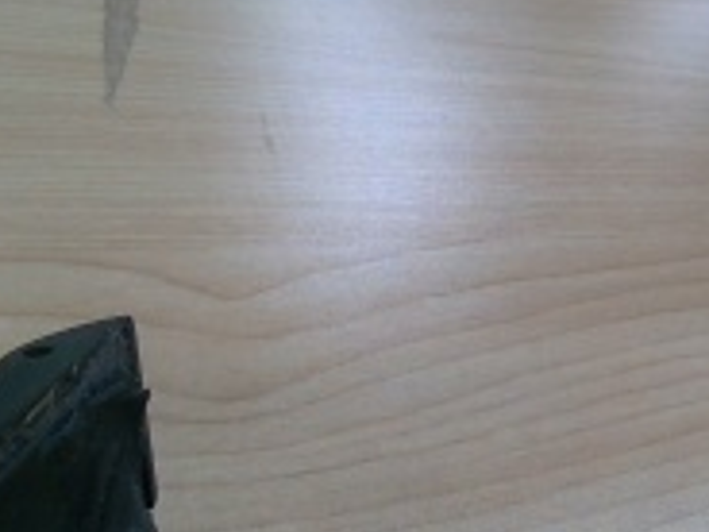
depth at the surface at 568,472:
142 mm.
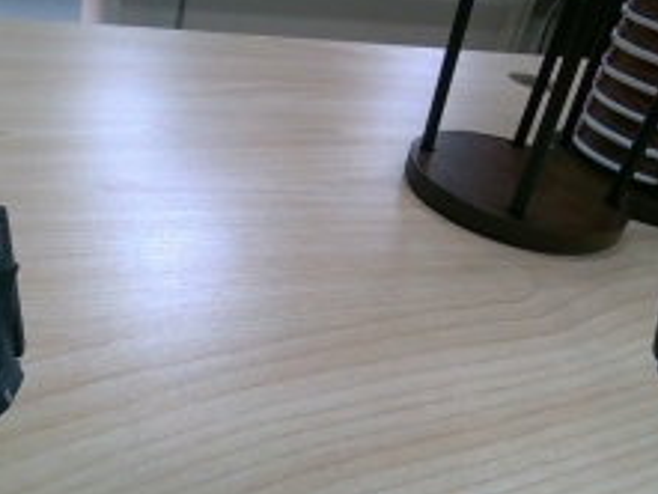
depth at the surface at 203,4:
1502 mm.
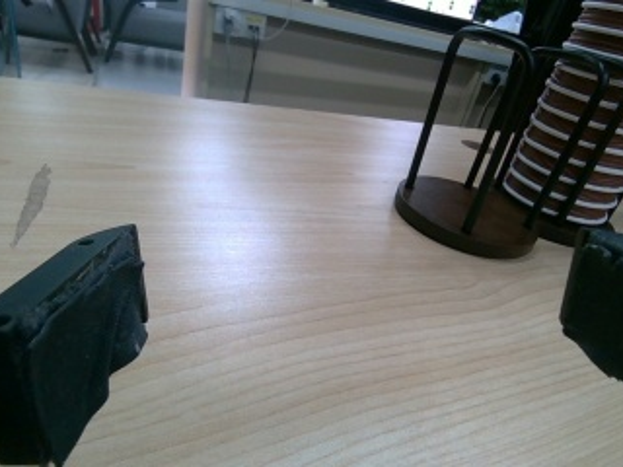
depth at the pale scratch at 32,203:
224 mm.
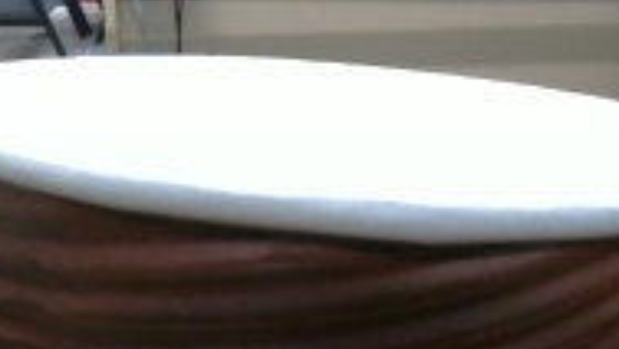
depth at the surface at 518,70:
1493 mm.
